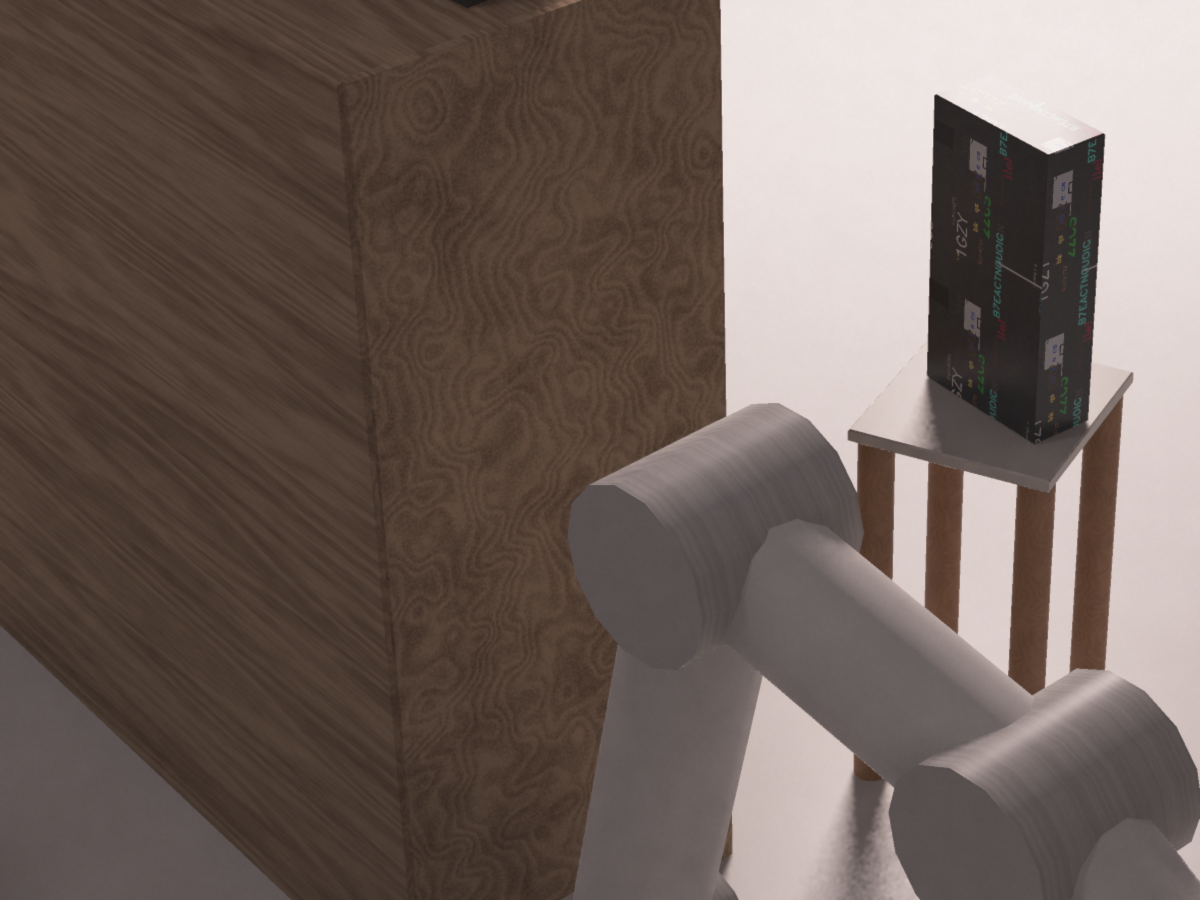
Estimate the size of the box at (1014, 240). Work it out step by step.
Physical size ≈ 18.4 cm
Opposite edges: (1007, 426), (1021, 90)
Size in pixels = √((1021 − 1007)² + (426 − 90)²) = 336 px
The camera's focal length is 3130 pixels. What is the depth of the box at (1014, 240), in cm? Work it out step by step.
Distance = focal length × physical size ÷ size in pixels = 3130 × 18.4 ÷ 336 = 171.4 cm
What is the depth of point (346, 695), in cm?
160.5
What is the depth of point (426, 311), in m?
1.465
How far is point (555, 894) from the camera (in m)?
1.704
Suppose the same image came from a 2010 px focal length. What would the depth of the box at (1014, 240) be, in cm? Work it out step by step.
Distance = focal length × physical size ÷ size in pixels = 2010 × 18.4 ÷ 336 = 110.1 cm
